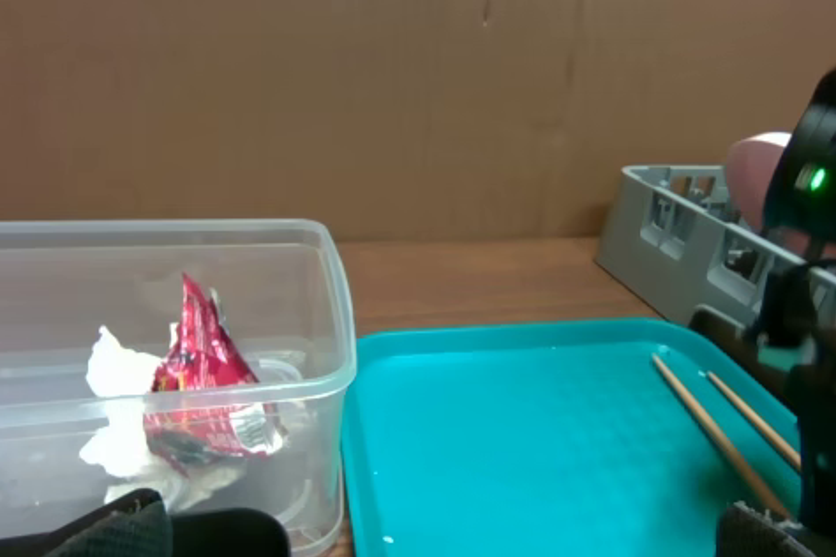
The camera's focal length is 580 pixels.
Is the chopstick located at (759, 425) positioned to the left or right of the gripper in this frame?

The chopstick located at (759, 425)? right.

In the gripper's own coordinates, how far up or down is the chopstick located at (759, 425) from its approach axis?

Go 6.5 inches down.

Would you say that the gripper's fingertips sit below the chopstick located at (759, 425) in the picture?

Yes.

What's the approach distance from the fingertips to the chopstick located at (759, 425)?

Roughly 9.8 inches.

